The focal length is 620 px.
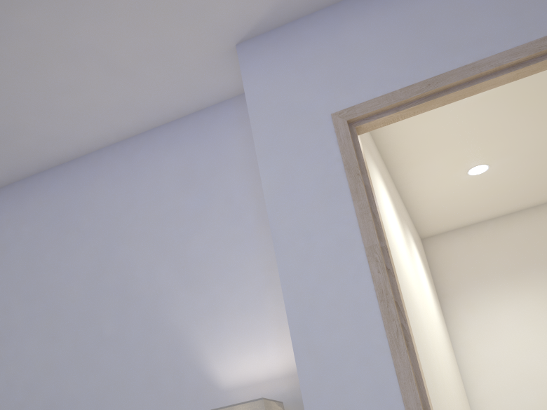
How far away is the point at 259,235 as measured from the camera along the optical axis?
2.43 m

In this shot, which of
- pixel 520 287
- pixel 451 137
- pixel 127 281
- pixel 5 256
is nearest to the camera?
pixel 127 281

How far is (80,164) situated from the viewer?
2908 millimetres

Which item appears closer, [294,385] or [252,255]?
[294,385]

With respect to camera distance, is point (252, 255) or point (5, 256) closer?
point (252, 255)

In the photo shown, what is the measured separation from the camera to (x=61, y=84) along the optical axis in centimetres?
245

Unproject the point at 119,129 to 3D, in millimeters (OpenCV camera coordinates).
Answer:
(-690, -339, 2785)

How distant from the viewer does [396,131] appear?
127 inches

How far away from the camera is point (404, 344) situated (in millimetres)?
1794

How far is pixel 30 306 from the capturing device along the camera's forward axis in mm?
2718

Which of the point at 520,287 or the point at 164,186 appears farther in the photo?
the point at 520,287

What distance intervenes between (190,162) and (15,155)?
836 millimetres

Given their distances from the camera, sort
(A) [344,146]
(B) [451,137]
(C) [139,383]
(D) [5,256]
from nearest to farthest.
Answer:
(A) [344,146]
(C) [139,383]
(D) [5,256]
(B) [451,137]

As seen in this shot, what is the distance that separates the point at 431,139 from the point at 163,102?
59.3 inches

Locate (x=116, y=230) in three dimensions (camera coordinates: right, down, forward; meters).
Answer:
(-0.68, 0.11, 2.70)

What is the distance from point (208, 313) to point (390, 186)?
4.69ft

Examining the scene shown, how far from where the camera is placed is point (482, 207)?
440 cm

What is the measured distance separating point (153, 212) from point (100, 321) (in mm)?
507

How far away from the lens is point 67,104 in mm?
2565

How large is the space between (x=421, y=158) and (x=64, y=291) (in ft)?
6.75

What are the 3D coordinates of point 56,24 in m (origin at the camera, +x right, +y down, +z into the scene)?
(-0.75, -0.63, 2.17)

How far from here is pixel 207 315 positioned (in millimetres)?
2393

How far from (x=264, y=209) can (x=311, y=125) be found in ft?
1.47
